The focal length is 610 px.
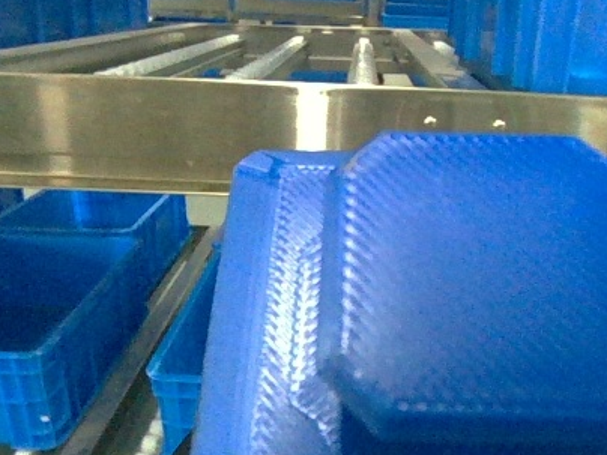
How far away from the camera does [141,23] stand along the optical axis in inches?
52.95

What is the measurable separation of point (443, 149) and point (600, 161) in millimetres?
18

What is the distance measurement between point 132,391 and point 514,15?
0.81m

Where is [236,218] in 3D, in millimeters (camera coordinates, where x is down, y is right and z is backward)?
(-1, -8, -76)

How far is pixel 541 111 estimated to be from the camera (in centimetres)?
48.0

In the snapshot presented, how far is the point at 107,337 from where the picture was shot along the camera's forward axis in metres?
1.06

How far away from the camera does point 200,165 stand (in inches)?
21.17

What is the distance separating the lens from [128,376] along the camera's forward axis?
1.04 m

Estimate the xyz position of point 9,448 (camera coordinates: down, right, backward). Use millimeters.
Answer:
(323, -425, -919)

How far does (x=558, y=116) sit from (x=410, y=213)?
46.6 centimetres

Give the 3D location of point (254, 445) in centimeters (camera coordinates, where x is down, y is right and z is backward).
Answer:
(2.3, -0.5, -6.4)

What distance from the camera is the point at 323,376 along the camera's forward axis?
5.7cm

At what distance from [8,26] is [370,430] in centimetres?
86.6

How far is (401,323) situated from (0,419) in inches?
37.40

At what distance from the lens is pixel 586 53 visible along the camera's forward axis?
1.550 ft

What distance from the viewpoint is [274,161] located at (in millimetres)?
78

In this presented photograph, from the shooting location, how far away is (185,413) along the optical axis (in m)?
0.80
